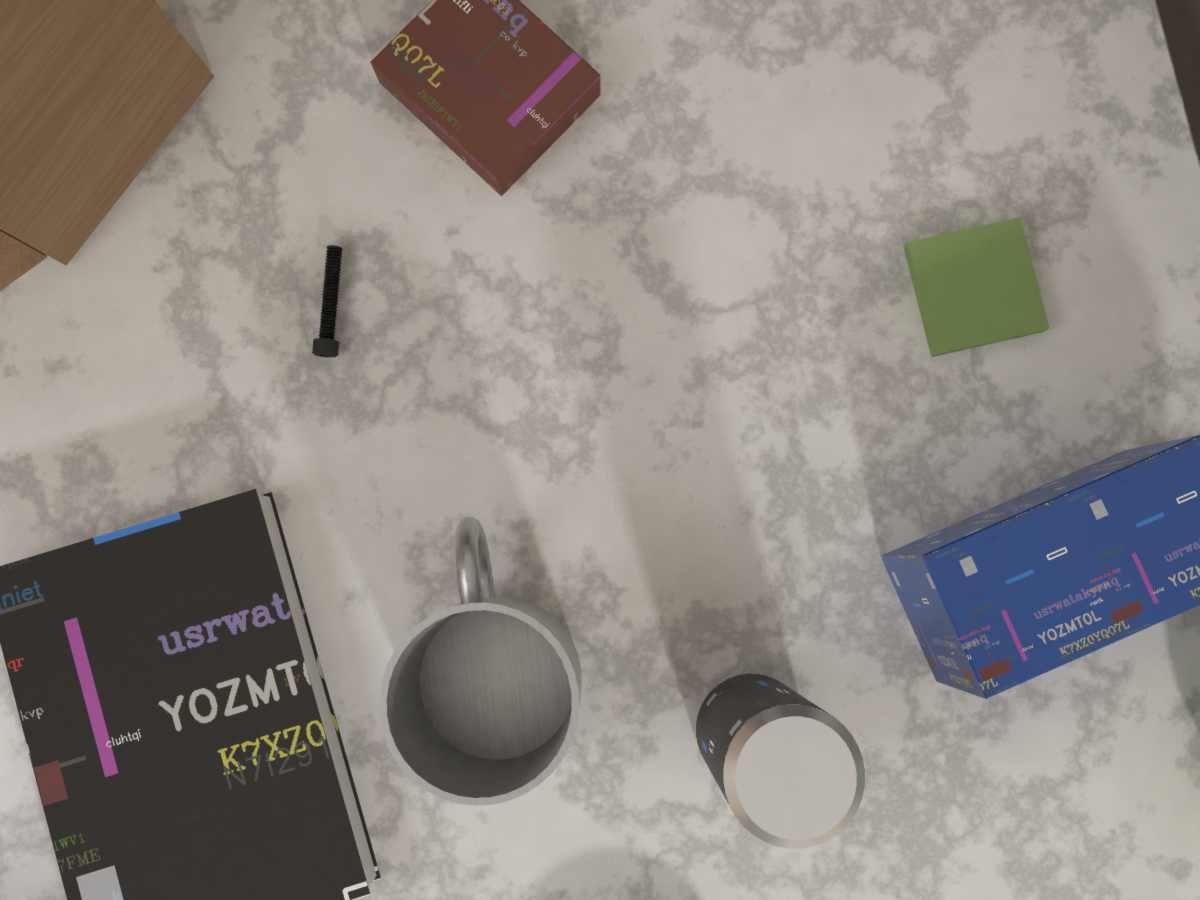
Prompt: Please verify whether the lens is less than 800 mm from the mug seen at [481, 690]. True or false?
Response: True

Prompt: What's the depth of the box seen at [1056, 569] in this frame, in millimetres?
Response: 521 mm

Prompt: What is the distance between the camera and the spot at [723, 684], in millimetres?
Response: 578 mm

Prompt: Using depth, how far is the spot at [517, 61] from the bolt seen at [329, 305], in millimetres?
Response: 148 mm

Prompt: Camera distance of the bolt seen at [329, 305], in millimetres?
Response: 599 mm

